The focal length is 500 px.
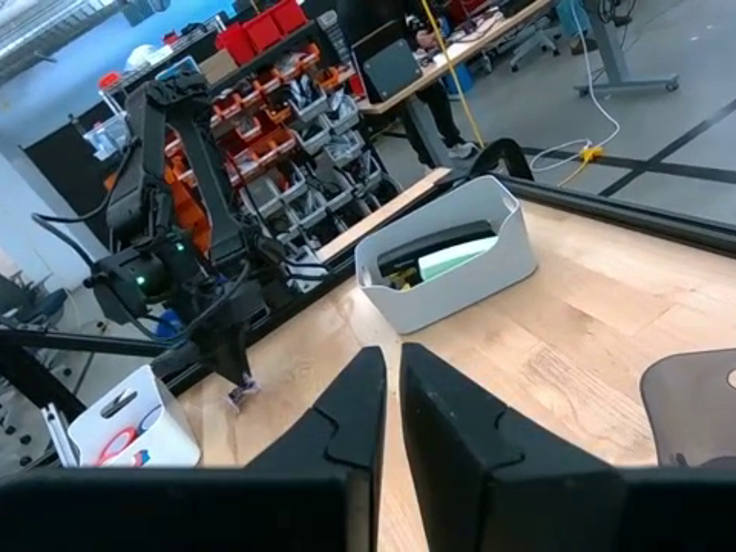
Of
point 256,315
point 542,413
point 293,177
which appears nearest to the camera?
point 542,413

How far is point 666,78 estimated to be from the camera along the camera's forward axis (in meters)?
2.738

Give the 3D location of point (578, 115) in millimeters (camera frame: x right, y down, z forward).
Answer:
(1258, -960, 3035)

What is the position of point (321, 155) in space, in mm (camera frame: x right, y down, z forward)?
(-229, -580, 2387)

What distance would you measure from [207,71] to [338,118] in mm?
618

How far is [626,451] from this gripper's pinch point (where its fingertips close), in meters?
0.308

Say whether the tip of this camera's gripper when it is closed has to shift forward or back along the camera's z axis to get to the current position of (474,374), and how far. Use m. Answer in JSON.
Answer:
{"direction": "forward", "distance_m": 0.370}

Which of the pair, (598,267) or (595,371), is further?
(598,267)

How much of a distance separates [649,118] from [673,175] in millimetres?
629

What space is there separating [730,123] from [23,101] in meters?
4.953

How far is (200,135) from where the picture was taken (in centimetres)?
73.2

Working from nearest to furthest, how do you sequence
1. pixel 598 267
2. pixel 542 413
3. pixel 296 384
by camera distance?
pixel 542 413 < pixel 598 267 < pixel 296 384

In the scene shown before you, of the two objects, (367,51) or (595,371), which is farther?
(367,51)

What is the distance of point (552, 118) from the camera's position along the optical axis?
10.507ft

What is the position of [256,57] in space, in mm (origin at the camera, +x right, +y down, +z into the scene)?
(-496, -971, 2175)

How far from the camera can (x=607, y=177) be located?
7.620ft

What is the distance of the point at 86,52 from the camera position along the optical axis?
410.7 centimetres

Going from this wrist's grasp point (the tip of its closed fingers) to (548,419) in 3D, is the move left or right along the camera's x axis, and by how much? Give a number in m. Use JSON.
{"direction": "right", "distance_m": 0.137}

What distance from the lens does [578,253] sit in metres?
0.546

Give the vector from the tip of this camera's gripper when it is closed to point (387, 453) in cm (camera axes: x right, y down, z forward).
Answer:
(1.3, 14.3, 34.6)

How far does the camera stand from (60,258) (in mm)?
4405

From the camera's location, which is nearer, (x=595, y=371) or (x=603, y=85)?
(x=595, y=371)

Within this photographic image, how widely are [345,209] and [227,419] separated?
189.9 centimetres

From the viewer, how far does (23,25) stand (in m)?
3.764

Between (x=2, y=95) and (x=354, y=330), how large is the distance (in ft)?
15.908

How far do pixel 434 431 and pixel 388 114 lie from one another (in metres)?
2.422

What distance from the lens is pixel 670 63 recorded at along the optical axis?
292.4cm
